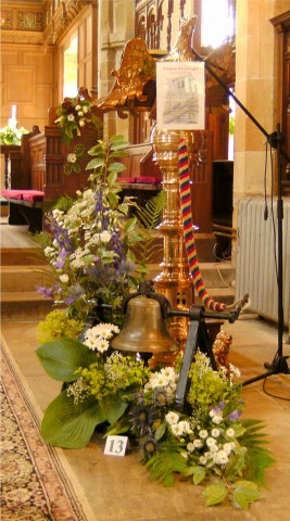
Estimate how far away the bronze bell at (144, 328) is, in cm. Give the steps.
Edges: (111, 344), (176, 344)
True size: about 23.9 cm
Size in pixels = 176 - 111 = 65 px
Focal length: about 830 px
Distance from the camera = focal length * true size / size in pixels = 830 * 23.9 / 65 = 305.2 cm
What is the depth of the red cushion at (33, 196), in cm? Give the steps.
Edges: (22, 196), (44, 196)
True size: about 22.3 cm
Size in pixels = 44 - 22 = 22 px
Distance from the camera = focal length * true size / size in pixels = 830 * 22.3 / 22 = 841.3 cm
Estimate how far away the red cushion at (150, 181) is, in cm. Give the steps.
Edges: (135, 179), (161, 181)
True size: about 24.6 cm
Size in pixels = sqrt((161 - 135)^2 + (181 - 179)^2) = 26 px
Distance from the camera = focal length * true size / size in pixels = 830 * 24.6 / 26 = 785.3 cm
